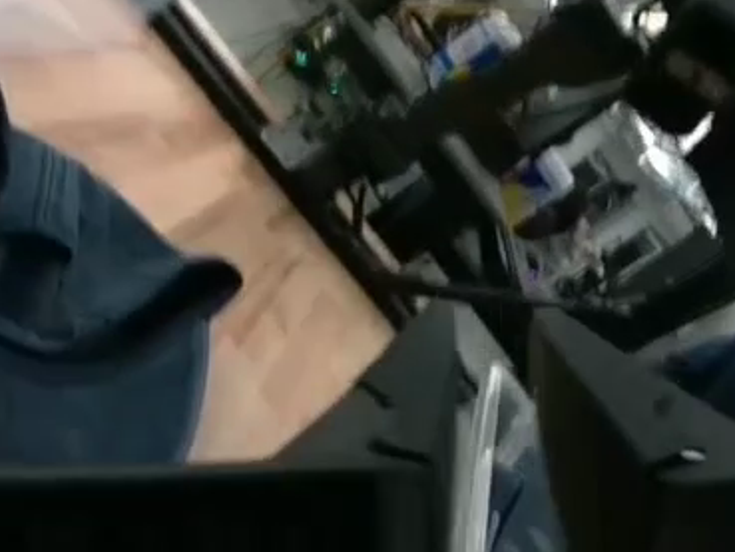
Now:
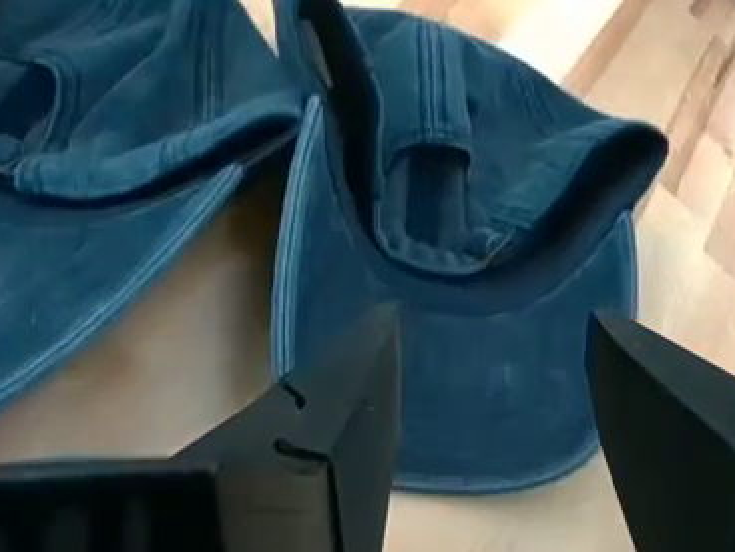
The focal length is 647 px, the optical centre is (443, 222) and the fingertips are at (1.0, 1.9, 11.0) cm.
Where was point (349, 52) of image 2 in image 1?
out of view
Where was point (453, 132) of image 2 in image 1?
[62, 231]
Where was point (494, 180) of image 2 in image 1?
[87, 286]
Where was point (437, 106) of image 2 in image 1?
[52, 206]
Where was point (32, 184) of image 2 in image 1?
out of view
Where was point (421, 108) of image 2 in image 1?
[36, 202]
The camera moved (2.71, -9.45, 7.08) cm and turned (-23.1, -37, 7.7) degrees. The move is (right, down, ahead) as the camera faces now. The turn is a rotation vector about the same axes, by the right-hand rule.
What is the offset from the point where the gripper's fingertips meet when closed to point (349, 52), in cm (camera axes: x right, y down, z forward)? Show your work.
Match in image 1: out of view, so can't triangulate
Depth ~ 25.1 cm
Right of the camera = (x - centre x) * depth / focal length = (349 - 443) * 25.1 / 647 = -3.6 cm
Down from the camera = (y - centre y) * depth / focal length = (52 - 222) * 25.1 / 647 = -6.6 cm
Offset = (right, down, depth) - fingertips = (-3.6, -6.6, 25.1) - (1.0, 1.9, 11.0) = (-4.6, -8.5, 14.1) cm
Between the fingers? no
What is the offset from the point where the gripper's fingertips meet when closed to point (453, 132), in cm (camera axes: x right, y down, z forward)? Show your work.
Match in image 1: (62, 231)
Lens distortion: small
With the camera's turn undone = (62, 231) rotated by (23.1, 37, -7.7) degrees = (499, -13)
Disparity in y = -13 - 132 = -145 px
Pixels from centre = -13 - 222 = -235 px
Depth = (focal length * move down - pixels from centre * move ahead) / disparity = (647 * (-9.45) - (-235) * 7.08) / (-145) = (-6114.15 - (-1663.8)) / (-145) = -4450.35 / (-145) = 30.7 cm
Right of the camera = (x - centre x) * depth / focal length = (453 - 443) * 30.7 / 647 = 0.5 cm
Down from the camera = (y - centre y) * depth / focal length = (132 - 222) * 30.7 / 647 = -4.3 cm
Offset = (right, down, depth) - fingertips = (0.5, -4.3, 30.7) - (1.0, 1.9, 11.0) = (-0.5, -6.2, 19.7) cm
Between the fingers? no
